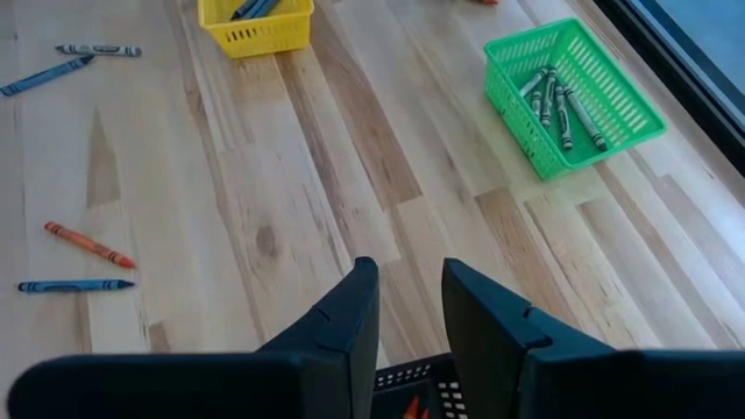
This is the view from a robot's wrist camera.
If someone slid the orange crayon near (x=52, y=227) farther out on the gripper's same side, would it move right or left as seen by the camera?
left
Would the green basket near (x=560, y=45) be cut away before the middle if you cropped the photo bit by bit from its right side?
yes
